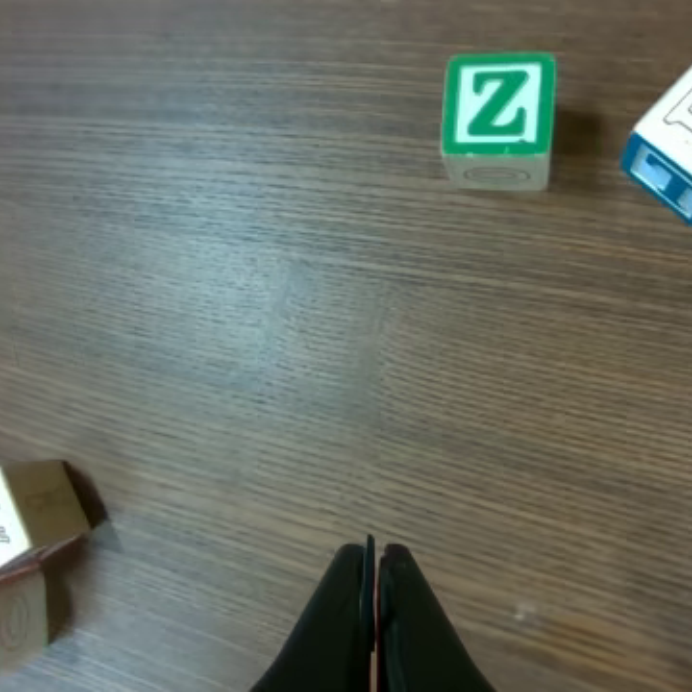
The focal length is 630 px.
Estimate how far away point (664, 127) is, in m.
0.163
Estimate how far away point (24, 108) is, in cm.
25.4
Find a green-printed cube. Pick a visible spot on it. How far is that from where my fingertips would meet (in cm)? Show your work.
Where the fingertips would meet: at (373, 573), depth ~ 9.5 cm
Green-printed cube: at (498, 83), depth ~ 17.5 cm
Forward = object depth - fingertip depth = 17.5 - 9.5 = 8.0 cm
Right of the fingertips ~ 3.5 cm
Down from the fingertips ~ -10.8 cm
Straight-line distance = sqrt(forward**2 + right**2 + down**2) = sqrt(8.0**2 + 3.5**2 + (-10.8)**2) = 13.9 cm
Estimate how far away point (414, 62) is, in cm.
21.3
